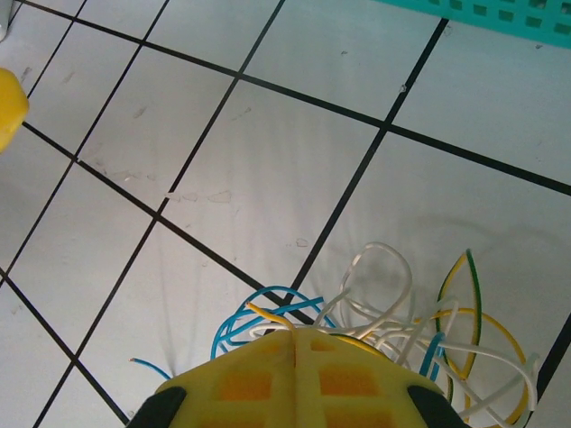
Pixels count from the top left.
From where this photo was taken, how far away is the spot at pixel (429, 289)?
around 14.8 cm
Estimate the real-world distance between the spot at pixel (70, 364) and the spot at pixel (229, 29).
around 23.3 cm
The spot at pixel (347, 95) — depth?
around 18.7 cm
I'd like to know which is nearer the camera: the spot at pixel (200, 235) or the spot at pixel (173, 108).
the spot at pixel (200, 235)
